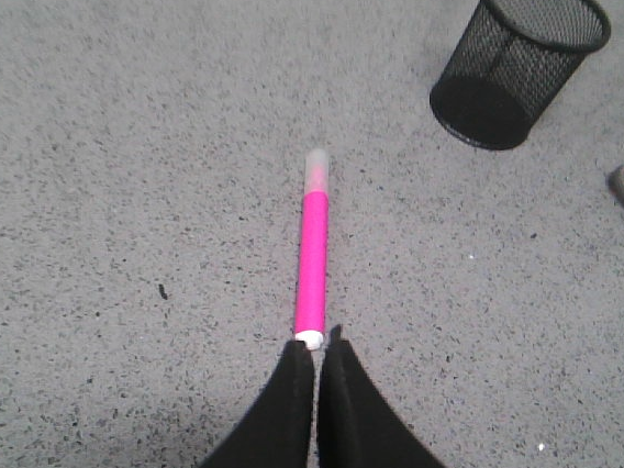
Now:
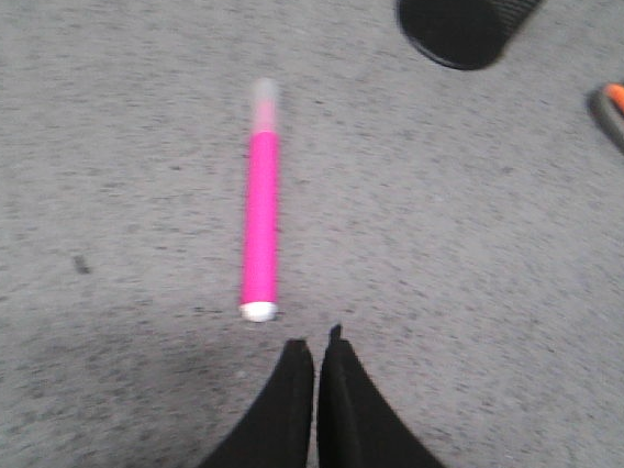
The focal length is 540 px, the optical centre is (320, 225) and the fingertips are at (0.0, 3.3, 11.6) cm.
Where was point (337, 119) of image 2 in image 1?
[379, 185]
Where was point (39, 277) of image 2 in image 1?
[128, 299]
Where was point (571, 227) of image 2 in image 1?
[596, 291]
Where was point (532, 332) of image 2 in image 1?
[561, 383]
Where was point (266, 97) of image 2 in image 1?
[318, 163]
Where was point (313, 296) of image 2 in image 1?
[357, 333]
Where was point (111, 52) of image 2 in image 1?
[192, 126]
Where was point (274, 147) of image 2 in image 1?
[324, 204]
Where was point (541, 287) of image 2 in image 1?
[568, 342]
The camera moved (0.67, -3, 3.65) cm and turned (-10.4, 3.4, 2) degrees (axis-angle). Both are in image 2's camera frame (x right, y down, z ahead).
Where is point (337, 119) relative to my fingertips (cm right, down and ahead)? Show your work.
In image 1: (379, 185)
Lens distortion: small
Without the rotation = (379, 185) rotated by (10.4, -3.4, -2) degrees = (345, 83)
Disparity in y = 83 - 119 = -36 px
Pixels from centre = 83 - 225 = -142 px
Depth = (focal length * move down - pixels from centre * move ahead) / disparity = (540 * (-3) - (-142) * 3.65) / (-36) = (-1620 - (-518.3)) / (-36) = -1101.7 / (-36) = 30.6 cm
Right of the camera = (x - centre x) * depth / focal length = (337 - 320) * 30.6 / 540 = 1.0 cm
Down from the camera = (y - centre y) * depth / focal length = (119 - 225) * 30.6 / 540 = -6.0 cm
Offset = (right, down, depth) - fingertips = (1.0, -6.0, 30.6) - (0.0, 3.3, 11.6) = (1.0, -9.3, 19.0) cm
Between the fingers? no
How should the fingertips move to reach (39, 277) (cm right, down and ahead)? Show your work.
In image 1: (128, 299)
Lens distortion: small
Without the rotation = (128, 299) rotated by (10.4, -3.4, -2) degrees = (94, 208)
Disparity in y = 208 - 277 = -69 px
Pixels from centre = 208 - 225 = -17 px
Depth = (focal length * move down - pixels from centre * move ahead) / disparity = (540 * (-3) - (-17) * 3.65) / (-69) = (-1620 - (-62.05)) / (-69) = -1557.95 / (-69) = 22.6 cm
Right of the camera ~ -11.6 cm
Down from the camera ~ 2.2 cm
Offset = (right, down, depth) - fingertips = (-11.6, 2.2, 22.6) - (0.0, 3.3, 11.6) = (-11.6, -1.1, 11.0) cm
Between the fingers? no
